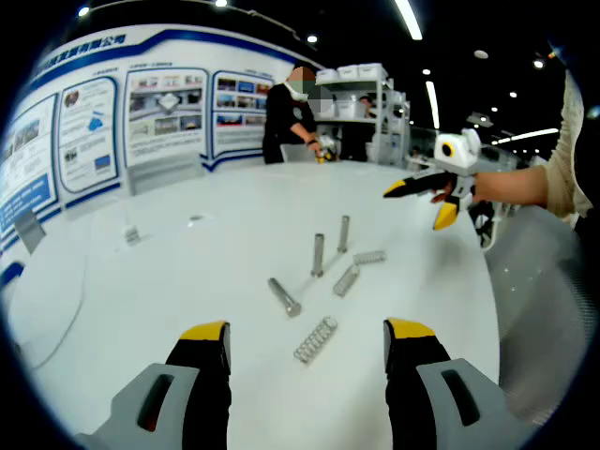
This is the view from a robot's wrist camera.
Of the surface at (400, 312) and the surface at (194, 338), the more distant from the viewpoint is the surface at (400, 312).
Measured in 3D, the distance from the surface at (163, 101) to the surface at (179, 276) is 80.6 inches.
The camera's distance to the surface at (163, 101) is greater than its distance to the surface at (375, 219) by 32.9 inches.
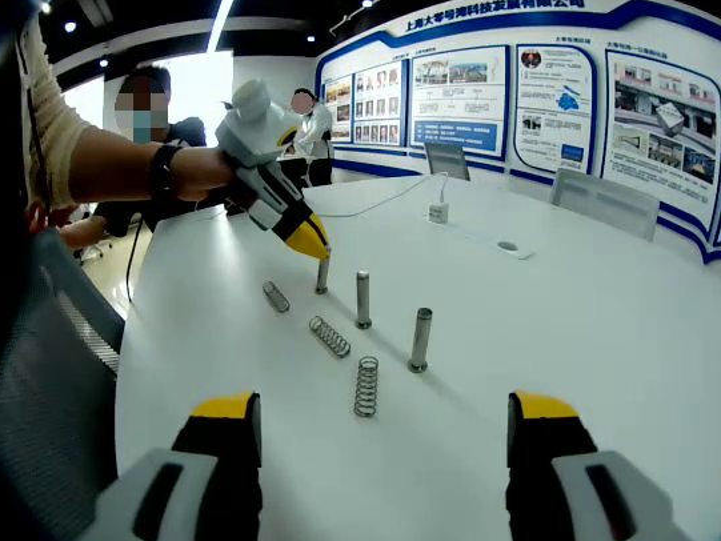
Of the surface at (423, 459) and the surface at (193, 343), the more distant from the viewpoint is the surface at (193, 343).
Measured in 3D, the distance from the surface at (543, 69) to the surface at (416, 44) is 58.4 inches.
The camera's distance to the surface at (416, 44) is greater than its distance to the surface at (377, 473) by 82.7 inches.
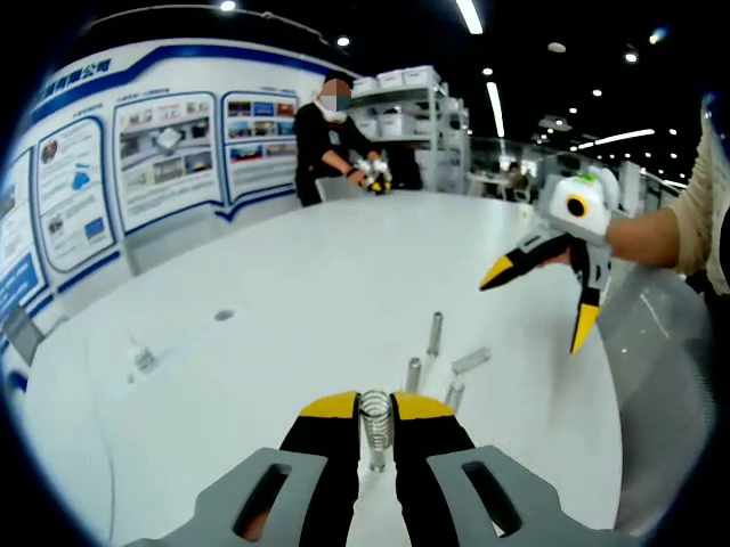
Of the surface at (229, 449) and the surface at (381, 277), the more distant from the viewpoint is the surface at (381, 277).
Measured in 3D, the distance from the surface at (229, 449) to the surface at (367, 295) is 12.2 inches.
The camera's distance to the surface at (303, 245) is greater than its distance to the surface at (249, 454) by 19.7 inches.
